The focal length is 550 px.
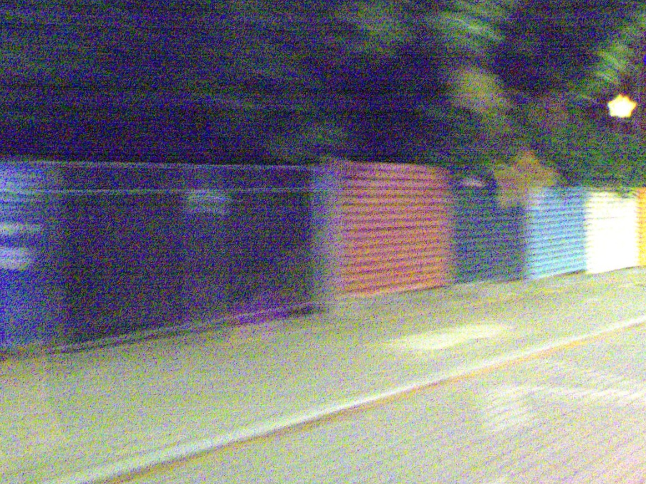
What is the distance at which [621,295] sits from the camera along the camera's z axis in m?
9.18

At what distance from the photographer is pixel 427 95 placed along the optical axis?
7.38 meters

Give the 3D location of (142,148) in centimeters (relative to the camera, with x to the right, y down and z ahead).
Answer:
(-637, -319, 1973)

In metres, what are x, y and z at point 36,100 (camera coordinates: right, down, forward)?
(-2.89, -1.38, 5.65)

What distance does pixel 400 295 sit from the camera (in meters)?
7.79

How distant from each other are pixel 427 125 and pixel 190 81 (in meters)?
3.95

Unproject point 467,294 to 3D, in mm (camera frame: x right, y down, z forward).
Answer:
(2283, 800, 8673)

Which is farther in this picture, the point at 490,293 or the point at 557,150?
the point at 557,150

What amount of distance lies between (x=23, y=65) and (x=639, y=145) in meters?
12.1

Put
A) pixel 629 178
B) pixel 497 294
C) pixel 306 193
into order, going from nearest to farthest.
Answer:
1. pixel 306 193
2. pixel 497 294
3. pixel 629 178

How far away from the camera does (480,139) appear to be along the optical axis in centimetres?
860

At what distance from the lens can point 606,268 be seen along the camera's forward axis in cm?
1159

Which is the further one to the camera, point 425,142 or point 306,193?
point 425,142

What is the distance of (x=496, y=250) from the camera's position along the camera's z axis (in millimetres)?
9237

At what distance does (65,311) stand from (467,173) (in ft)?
19.6

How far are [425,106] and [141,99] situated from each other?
11.7 feet

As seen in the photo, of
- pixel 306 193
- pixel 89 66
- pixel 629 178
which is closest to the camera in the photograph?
pixel 89 66

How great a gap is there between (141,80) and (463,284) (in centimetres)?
550

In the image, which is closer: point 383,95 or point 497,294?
point 497,294

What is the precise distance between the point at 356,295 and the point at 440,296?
1651 millimetres

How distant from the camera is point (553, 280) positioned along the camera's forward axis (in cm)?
1014

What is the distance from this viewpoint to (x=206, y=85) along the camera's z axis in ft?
20.4

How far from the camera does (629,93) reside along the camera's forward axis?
14355 mm
